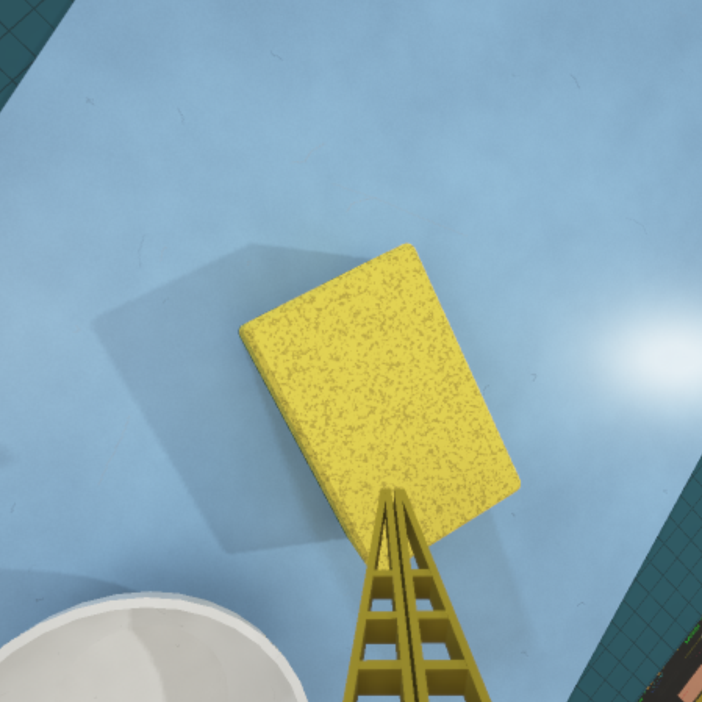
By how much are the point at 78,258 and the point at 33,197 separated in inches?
0.93

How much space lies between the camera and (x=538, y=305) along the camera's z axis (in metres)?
0.23

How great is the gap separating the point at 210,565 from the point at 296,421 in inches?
2.96

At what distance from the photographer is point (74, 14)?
0.18 m

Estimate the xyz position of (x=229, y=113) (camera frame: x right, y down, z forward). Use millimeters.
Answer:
(-44, -84, 194)

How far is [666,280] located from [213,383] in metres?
0.20

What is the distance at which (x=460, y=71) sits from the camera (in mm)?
216

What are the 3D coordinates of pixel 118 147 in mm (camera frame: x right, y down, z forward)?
(-80, -69, 184)

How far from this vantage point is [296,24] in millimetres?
199

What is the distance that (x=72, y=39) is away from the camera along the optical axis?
18.0 cm

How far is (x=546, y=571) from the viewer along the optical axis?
233 millimetres

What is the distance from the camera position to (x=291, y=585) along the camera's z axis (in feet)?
0.67

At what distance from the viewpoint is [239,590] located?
19.8 centimetres

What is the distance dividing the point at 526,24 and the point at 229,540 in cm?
23.5
